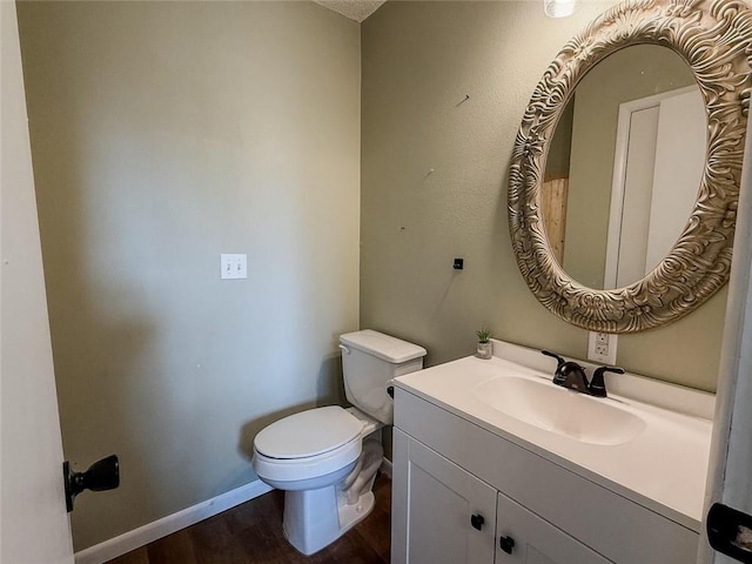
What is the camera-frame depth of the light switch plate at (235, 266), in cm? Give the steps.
Edges: (220, 266), (247, 266)
True size across the view ≈ 12.5 cm
Size in pixels = 247 - 220 = 27 px
Focal length ≈ 350 px
Depth = focal length * true size / size in pixels = 350 * 12.5 / 27 = 162.0 cm
